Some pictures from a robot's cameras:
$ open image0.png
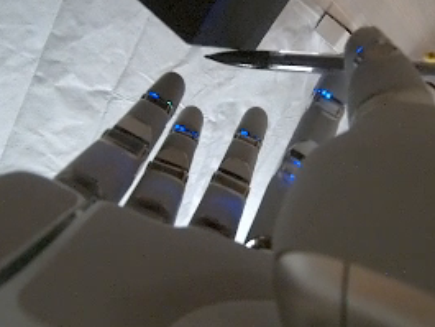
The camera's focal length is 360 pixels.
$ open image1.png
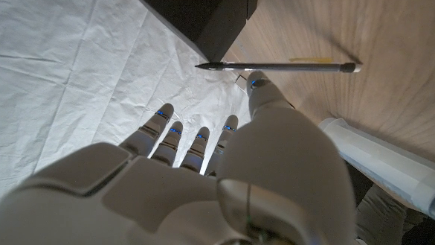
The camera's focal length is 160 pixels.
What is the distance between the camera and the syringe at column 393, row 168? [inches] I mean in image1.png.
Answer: Approximately 8.3 inches.
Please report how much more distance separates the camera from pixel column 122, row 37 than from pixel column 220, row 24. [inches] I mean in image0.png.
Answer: Around 18.0 inches deeper.
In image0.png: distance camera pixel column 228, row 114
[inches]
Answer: Around 31.1 inches.
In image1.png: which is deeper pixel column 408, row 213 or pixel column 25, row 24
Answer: Pixel column 408, row 213 is further.
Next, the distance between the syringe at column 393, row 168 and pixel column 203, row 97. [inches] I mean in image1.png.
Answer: I get 24.6 inches.
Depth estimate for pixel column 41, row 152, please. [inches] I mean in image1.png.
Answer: About 19.3 inches from the camera.
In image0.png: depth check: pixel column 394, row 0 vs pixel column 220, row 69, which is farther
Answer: It would be pixel column 220, row 69.
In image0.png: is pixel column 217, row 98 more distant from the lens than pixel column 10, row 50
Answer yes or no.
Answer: yes
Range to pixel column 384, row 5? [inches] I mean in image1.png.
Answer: 3.7 inches or so.
